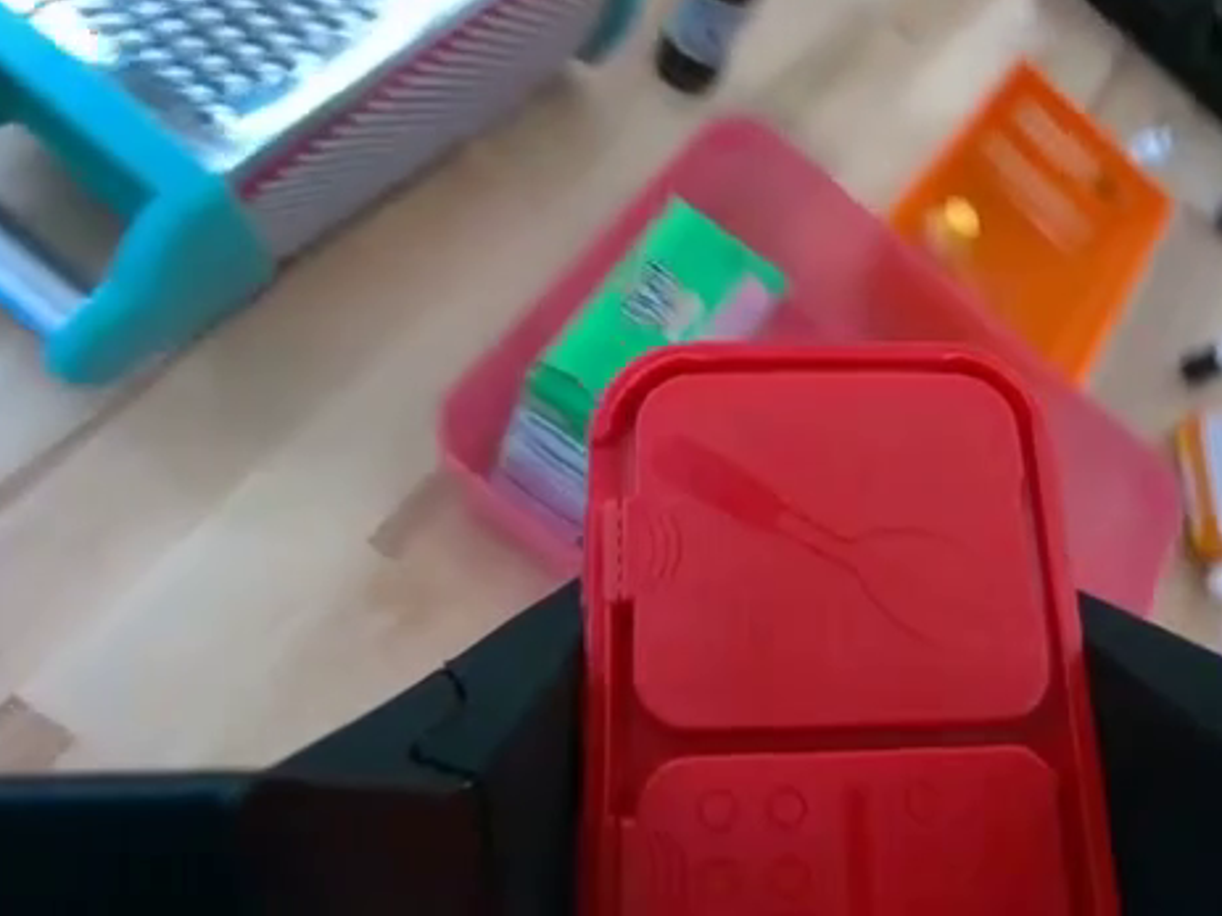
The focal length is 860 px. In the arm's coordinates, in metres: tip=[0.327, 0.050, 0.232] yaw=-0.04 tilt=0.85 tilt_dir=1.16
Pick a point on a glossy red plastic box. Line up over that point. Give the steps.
Glossy red plastic box: pixel (816, 629)
Going straight down, the gripper lands at: (817, 598)
Error right in the picture ≈ -0.015 m
Error up in the picture ≈ -0.011 m
Picture right, in the arm's axes = (cos(yaw), sin(yaw)) = (cos(-0.04), sin(-0.04)) = (0.999, -0.040)
Picture up, in the arm's axes = (-sin(yaw), cos(yaw)) = (0.040, 0.999)
Move = error right · picture right + error up · picture up = -0.015 · (0.999, -0.040) + (-0.011) · (0.040, 0.999) = (-0.015, -0.010) m
Target = tip + move = (0.327, 0.050) + (-0.015, -0.010) = (0.312, 0.040) m
Distance to move = √((-0.015)² + (-0.010)²) = 0.018 m
Lined up before the move (within 0.02 m)? 0.018 < 0.02, so yes
